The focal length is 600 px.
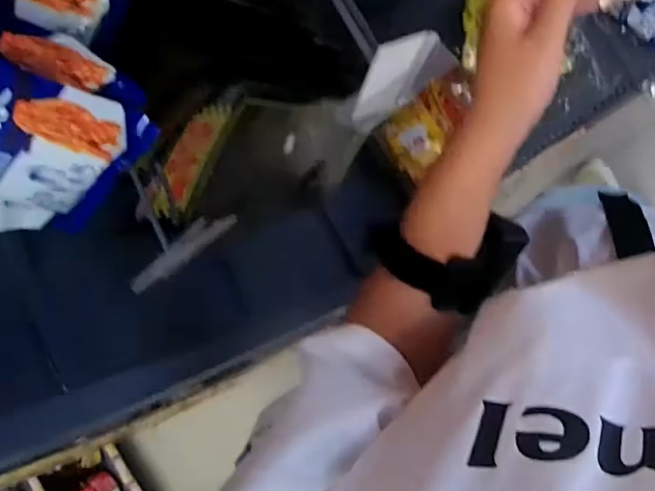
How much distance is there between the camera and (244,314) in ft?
2.71

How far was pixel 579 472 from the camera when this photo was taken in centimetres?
19.4

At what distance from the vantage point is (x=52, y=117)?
1.033 ft

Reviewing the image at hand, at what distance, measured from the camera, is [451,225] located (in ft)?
1.10

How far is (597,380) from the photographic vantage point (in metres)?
0.23

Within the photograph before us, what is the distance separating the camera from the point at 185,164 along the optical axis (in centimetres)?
52.8

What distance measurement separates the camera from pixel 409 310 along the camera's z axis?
1.146 feet

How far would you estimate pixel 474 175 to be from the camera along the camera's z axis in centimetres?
32.0

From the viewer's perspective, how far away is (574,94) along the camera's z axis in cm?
101.3
